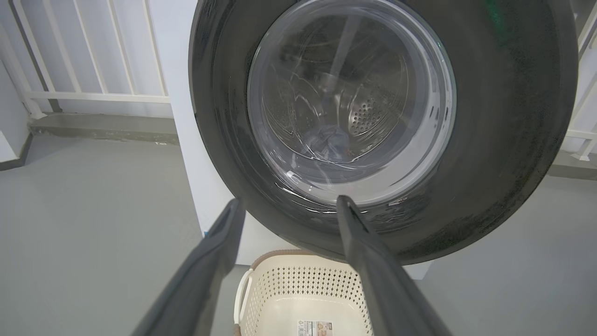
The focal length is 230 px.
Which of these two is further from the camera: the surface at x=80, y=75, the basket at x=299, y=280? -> surface at x=80, y=75
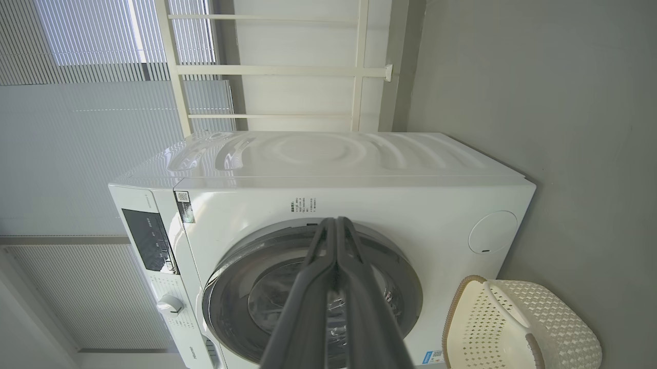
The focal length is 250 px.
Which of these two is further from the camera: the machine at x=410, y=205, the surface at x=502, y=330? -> surface at x=502, y=330
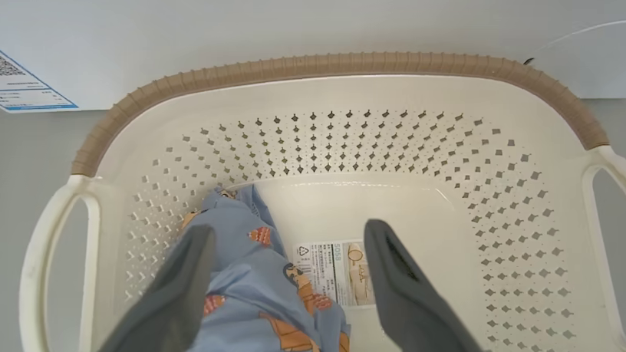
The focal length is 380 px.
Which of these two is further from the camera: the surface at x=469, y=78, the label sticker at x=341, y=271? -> label sticker at x=341, y=271
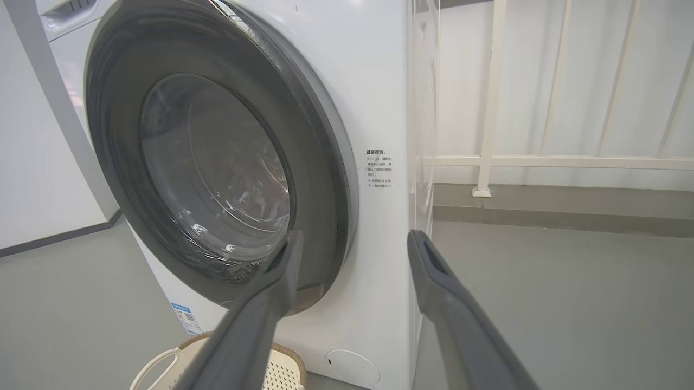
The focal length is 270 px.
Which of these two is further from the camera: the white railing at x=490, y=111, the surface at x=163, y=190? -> white railing at x=490, y=111
